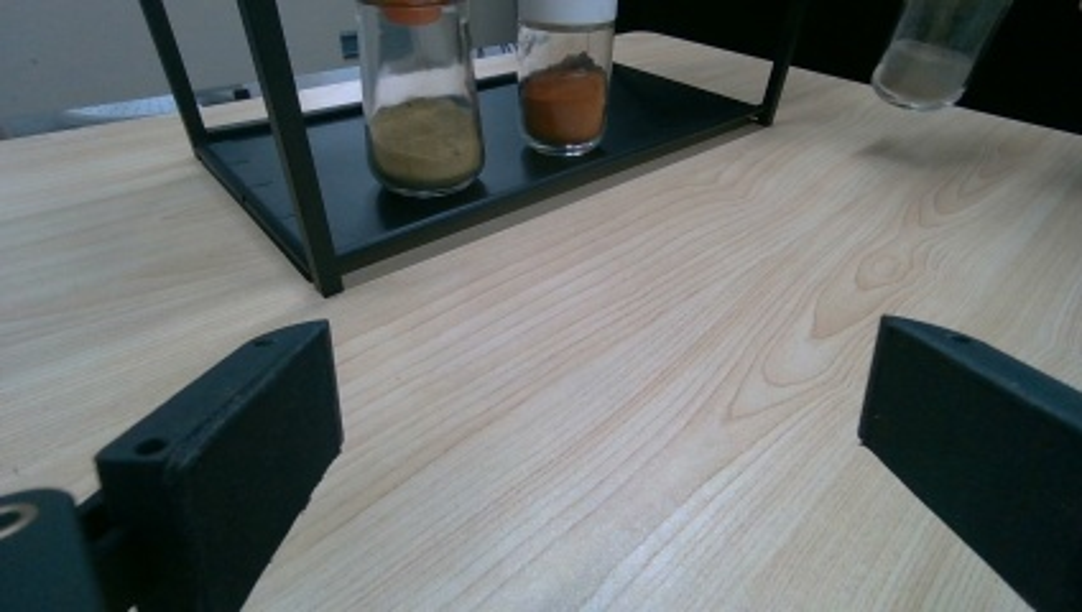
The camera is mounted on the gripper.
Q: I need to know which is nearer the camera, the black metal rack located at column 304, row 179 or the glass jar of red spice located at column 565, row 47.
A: the black metal rack
